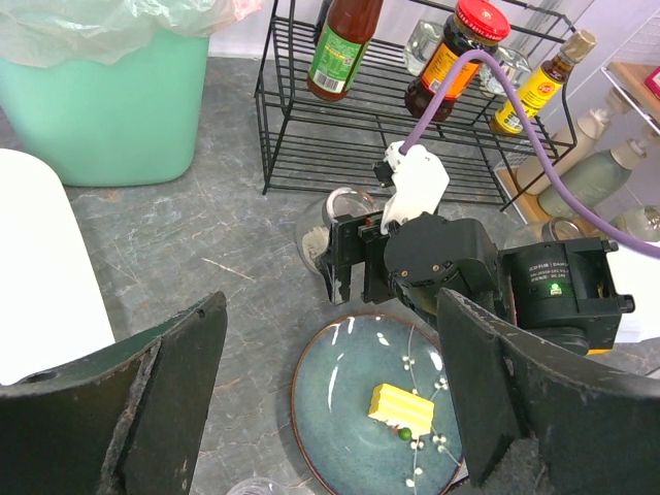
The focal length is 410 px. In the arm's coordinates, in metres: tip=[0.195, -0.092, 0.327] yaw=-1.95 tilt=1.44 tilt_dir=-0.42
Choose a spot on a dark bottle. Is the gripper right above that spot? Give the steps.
Dark bottle: pixel (349, 28)
Spot straight below the gripper: (236, 429)
Offset right in the picture ≈ 0.044 m
Offset up in the picture ≈ 0.343 m
Picture right, in the arm's axes = (cos(yaw), sin(yaw)) = (cos(-1.95), sin(-1.95)) = (-0.370, -0.929)
Picture up, in the arm's axes = (-sin(yaw), cos(yaw)) = (0.929, -0.370)
Move = offset right × picture right + offset up × picture up = 0.044 × (-0.370, -0.929) + 0.343 × (0.929, -0.370) = (0.302, -0.168) m
New position = tip + move = (0.195, -0.092) + (0.302, -0.168) = (0.497, -0.260) m
Length of the move = √(0.302² + (-0.168)²) = 0.346 m
Lined up (within 0.02 m)? 0.346 ≥ 0.02, so no
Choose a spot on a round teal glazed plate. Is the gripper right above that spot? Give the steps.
Round teal glazed plate: pixel (354, 453)
Spot straight below the gripper: (236, 429)
Offset right in the picture ≈ 0.124 m
Offset up in the picture ≈ -0.019 m
Picture right, in the arm's axes = (cos(yaw), sin(yaw)) = (cos(-1.95), sin(-1.95)) = (-0.370, -0.929)
Picture up, in the arm's axes = (-sin(yaw), cos(yaw)) = (0.929, -0.370)
Move = offset right × picture right + offset up × picture up = 0.124 × (-0.370, -0.929) + (-0.019) × (0.929, -0.370) = (-0.064, -0.108) m
New position = tip + move = (0.195, -0.092) + (-0.064, -0.108) = (0.131, -0.200) m
Length of the move = √((-0.064)² + (-0.108)²) = 0.126 m
Lined up (within 0.02 m)? 0.126 ≥ 0.02, so no
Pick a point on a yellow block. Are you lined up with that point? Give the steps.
Yellow block: pixel (399, 407)
Spot straight below the gripper: (236, 429)
Offset right in the picture ≈ 0.168 m
Offset up in the picture ≈ 0.023 m
Picture right, in the arm's axes = (cos(yaw), sin(yaw)) = (cos(-1.95), sin(-1.95)) = (-0.370, -0.929)
Picture up, in the arm's axes = (-sin(yaw), cos(yaw)) = (0.929, -0.370)
Move = offset right × picture right + offset up × picture up = 0.168 × (-0.370, -0.929) + 0.023 × (0.929, -0.370) = (-0.041, -0.165) m
New position = tip + move = (0.195, -0.092) + (-0.041, -0.165) = (0.154, -0.257) m
Length of the move = √((-0.041)² + (-0.165)²) = 0.170 m
Lined up (within 0.02 m)? 0.170 ≥ 0.02, so no
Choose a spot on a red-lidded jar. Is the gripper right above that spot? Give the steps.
Red-lidded jar: pixel (477, 26)
Spot straight below the gripper: (236, 429)
Offset right in the picture ≈ 0.174 m
Offset up in the picture ≈ 0.355 m
Picture right, in the arm's axes = (cos(yaw), sin(yaw)) = (cos(-1.95), sin(-1.95)) = (-0.370, -0.929)
Picture up, in the arm's axes = (-sin(yaw), cos(yaw)) = (0.929, -0.370)
Move = offset right × picture right + offset up × picture up = 0.174 × (-0.370, -0.929) + 0.355 × (0.929, -0.370) = (0.265, -0.293) m
New position = tip + move = (0.195, -0.092) + (0.265, -0.293) = (0.460, -0.385) m
Length of the move = √(0.265² + (-0.293)²) = 0.395 m
Lined up (within 0.02 m)? 0.395 ≥ 0.02, so no
